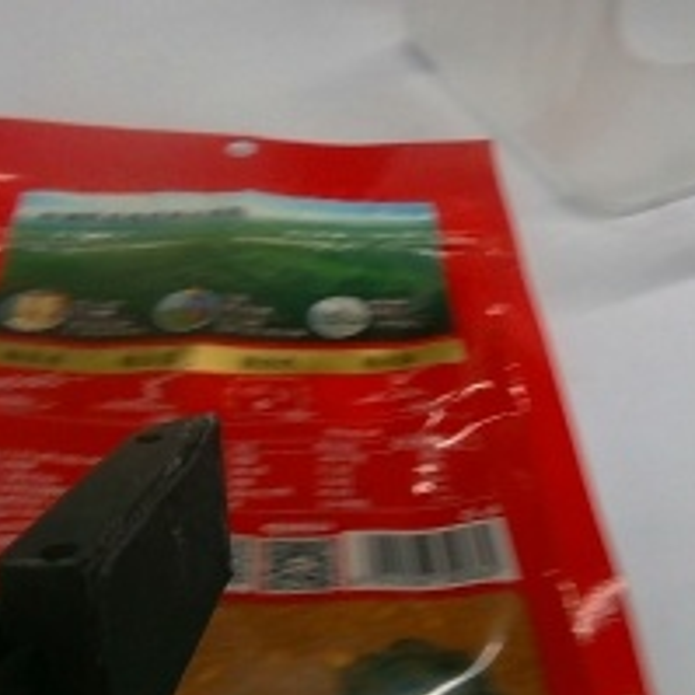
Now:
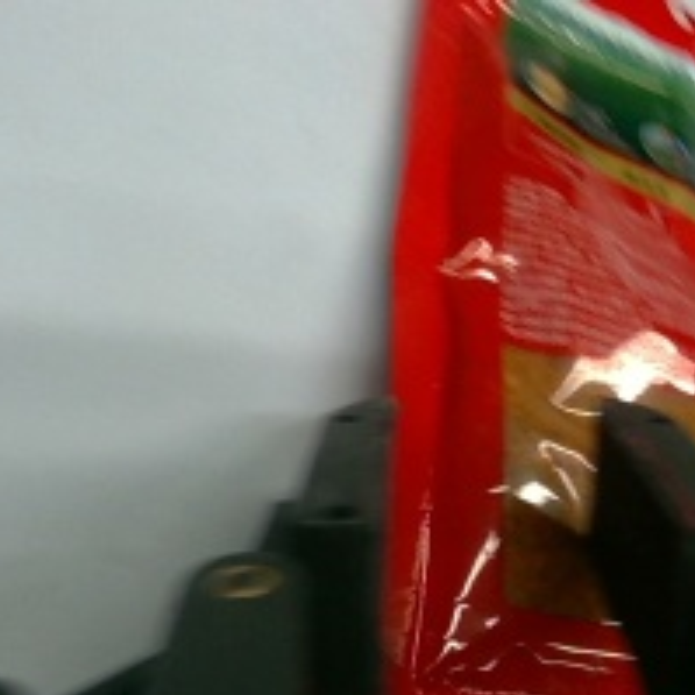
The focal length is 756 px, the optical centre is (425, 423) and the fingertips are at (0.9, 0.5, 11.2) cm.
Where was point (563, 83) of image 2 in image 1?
[63, 293]
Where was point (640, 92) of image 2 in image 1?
[169, 256]
